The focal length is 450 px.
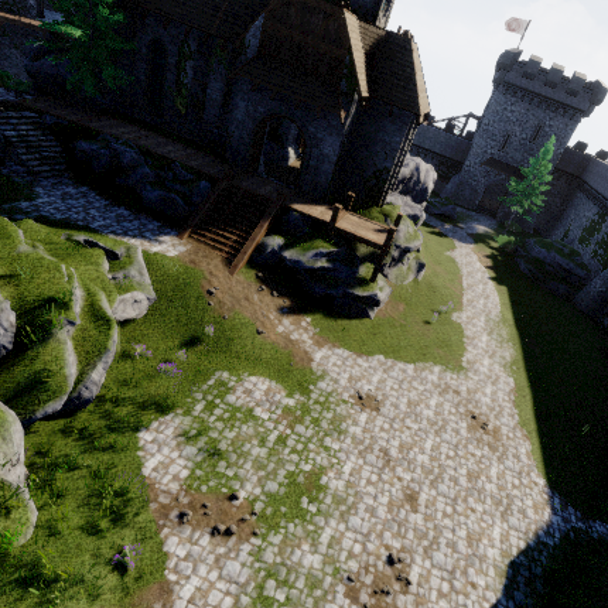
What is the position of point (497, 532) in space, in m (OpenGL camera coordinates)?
(6.65, -7.84, -14.52)

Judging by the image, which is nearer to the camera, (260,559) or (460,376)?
(260,559)

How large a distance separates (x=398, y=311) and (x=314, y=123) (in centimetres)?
1114

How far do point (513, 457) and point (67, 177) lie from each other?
25.0 metres

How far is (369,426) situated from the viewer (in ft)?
56.8

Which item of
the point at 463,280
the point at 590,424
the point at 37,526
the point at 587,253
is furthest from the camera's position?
the point at 587,253

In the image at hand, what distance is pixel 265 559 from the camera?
12.0 metres

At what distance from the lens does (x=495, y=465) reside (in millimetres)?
17141

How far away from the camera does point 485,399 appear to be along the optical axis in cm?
2086

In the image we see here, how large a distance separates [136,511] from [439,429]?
11660mm

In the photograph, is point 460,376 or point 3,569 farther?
point 460,376

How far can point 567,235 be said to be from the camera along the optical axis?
5036 centimetres

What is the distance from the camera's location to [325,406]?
17668 millimetres

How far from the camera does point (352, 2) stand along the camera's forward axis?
970 inches

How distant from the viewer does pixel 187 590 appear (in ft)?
35.8

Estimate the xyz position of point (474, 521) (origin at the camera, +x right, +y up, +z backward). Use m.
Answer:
(5.87, -7.44, -14.60)

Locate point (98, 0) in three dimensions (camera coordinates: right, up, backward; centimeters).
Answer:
(-1034, 1550, -2531)

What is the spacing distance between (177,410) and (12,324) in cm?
537

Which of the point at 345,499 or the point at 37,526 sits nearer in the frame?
the point at 37,526

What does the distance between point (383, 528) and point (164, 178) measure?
19757 mm

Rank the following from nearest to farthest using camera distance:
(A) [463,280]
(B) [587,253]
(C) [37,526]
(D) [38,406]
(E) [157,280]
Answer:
(C) [37,526] < (D) [38,406] < (E) [157,280] < (A) [463,280] < (B) [587,253]

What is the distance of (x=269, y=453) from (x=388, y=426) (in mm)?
5152

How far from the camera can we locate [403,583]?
12198 mm
